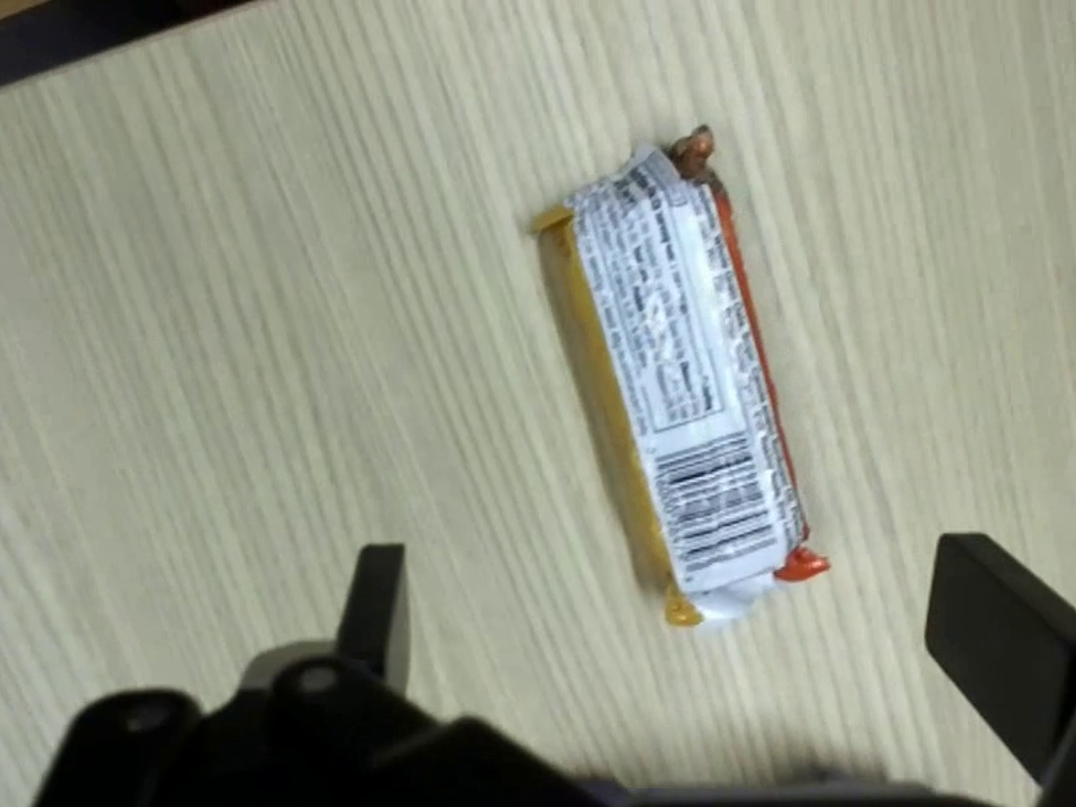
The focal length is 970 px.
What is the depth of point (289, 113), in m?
0.241
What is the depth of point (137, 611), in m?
0.264
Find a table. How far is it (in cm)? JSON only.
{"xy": [93, 398], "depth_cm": 25.1}
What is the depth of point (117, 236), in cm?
24.4
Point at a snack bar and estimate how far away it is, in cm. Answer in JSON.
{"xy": [683, 373], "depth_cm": 23.9}
